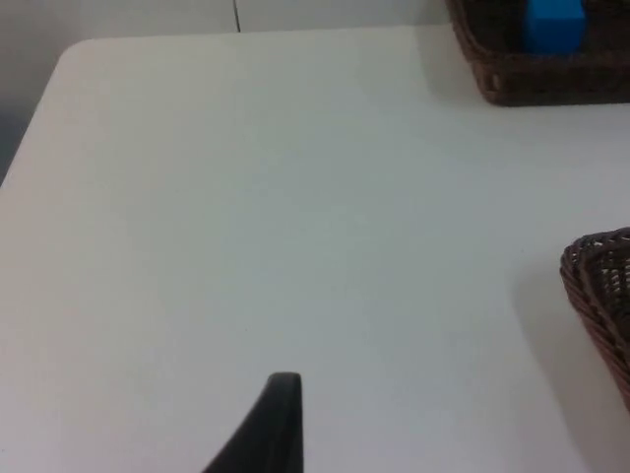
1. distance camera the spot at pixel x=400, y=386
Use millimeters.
436 millimeters
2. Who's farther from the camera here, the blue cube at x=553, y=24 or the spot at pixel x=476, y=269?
The blue cube at x=553, y=24
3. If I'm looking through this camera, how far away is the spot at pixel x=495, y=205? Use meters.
0.547 meters
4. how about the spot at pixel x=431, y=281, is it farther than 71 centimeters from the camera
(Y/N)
N
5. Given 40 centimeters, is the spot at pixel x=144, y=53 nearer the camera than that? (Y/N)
N
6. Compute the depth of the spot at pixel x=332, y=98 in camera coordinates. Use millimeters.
661 millimeters
